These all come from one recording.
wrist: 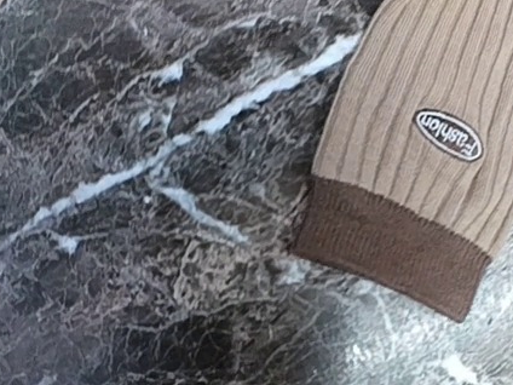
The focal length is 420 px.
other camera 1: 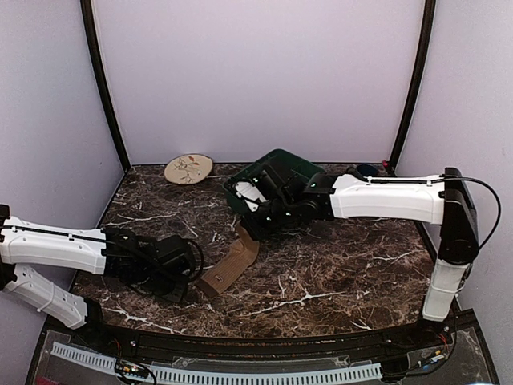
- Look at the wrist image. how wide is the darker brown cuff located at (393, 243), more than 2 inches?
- Nope
